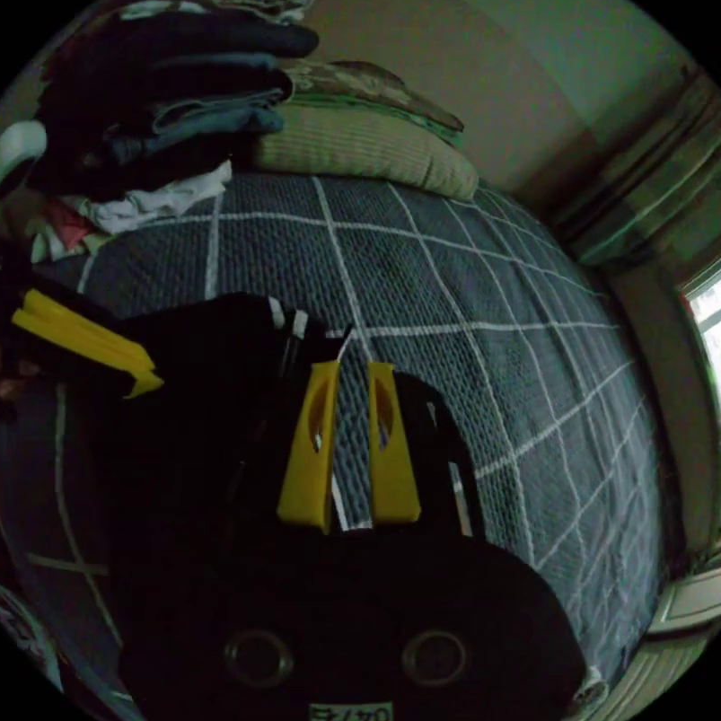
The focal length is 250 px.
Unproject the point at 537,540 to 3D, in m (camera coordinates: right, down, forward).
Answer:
(0.262, 0.262, 0.260)

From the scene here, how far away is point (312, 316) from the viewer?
30.6cm

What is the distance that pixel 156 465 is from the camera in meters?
0.172

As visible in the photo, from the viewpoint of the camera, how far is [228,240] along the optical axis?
311 mm

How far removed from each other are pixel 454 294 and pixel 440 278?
3.9 cm

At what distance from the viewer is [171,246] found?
10.71 inches

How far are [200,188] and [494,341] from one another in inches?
21.60

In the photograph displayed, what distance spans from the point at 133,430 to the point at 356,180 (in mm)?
617

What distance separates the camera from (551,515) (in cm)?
28.8

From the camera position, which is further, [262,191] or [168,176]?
[262,191]

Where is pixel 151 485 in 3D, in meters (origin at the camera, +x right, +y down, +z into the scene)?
(-0.186, 0.109, 0.161)

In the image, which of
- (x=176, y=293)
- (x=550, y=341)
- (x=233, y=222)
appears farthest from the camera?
(x=550, y=341)

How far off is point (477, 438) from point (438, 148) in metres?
0.655

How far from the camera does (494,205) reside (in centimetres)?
83.2

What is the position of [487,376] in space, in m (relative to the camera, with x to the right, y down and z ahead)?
(0.194, 0.024, 0.361)

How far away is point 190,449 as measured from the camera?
7.53 inches

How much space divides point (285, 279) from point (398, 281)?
6.83 inches

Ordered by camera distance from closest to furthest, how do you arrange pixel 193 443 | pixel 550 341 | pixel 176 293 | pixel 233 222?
pixel 193 443, pixel 176 293, pixel 233 222, pixel 550 341

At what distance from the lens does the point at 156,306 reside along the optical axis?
235mm

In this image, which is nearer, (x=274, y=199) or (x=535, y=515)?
(x=535, y=515)

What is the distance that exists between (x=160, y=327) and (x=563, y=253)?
160.6 centimetres

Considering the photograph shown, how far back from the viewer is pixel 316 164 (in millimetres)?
417

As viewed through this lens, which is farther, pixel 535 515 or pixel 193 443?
pixel 535 515
